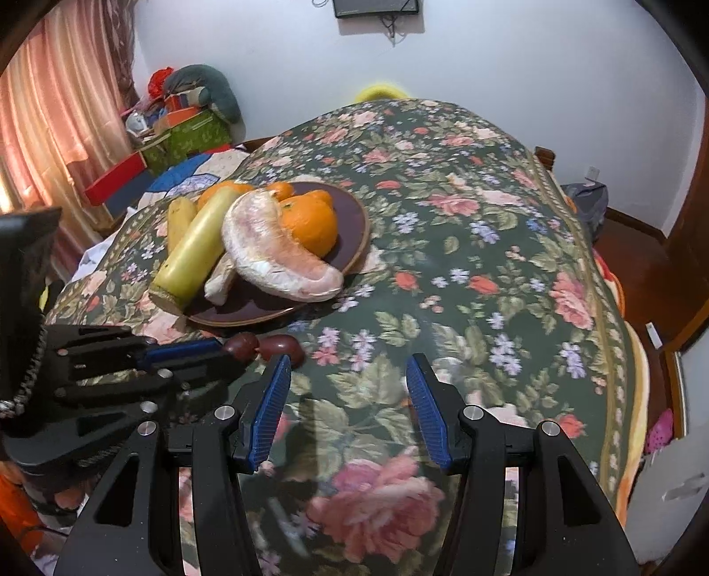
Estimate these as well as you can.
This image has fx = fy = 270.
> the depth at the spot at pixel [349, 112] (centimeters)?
It's roughly 52.6 cm from the lens.
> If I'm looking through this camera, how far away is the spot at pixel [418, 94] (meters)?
It's about 1.068 m away.
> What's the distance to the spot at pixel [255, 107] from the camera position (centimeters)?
I'd say 131.8 cm.
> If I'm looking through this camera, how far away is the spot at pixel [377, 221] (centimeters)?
About 24.5 cm from the camera.
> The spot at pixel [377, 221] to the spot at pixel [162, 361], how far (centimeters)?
Approximately 20.6 cm.
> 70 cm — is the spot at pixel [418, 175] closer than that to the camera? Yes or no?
yes
